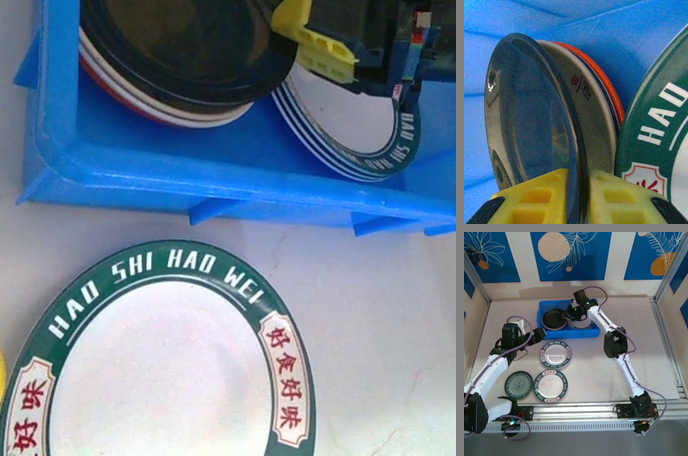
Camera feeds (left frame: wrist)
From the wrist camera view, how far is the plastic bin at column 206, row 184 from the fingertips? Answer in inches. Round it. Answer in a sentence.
The Euclidean distance from the gripper fingertips to the plastic bin at column 206, row 184 is 4 in.
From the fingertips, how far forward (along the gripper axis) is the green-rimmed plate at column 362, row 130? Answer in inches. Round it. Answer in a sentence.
The forward offset of the green-rimmed plate at column 362, row 130 from the gripper's fingertips along the gripper's axis is 12 in.
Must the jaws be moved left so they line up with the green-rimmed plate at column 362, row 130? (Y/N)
N
